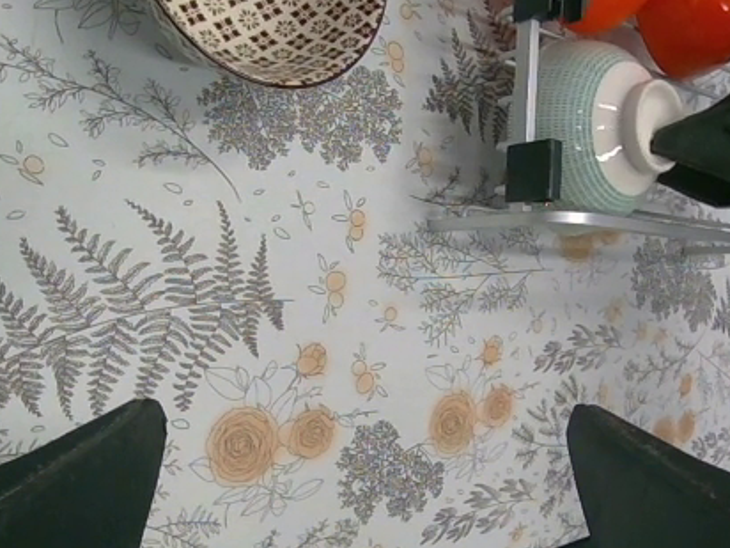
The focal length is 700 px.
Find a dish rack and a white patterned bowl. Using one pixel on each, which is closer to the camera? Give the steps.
Dish rack: at (706, 236), depth ≈ 44.2 cm
White patterned bowl: at (603, 103), depth ≈ 35.8 cm
Depths: 35.8 < 44.2
Closer to the camera: white patterned bowl
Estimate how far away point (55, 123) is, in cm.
28.0
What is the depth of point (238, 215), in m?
0.34
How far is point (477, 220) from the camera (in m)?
0.38
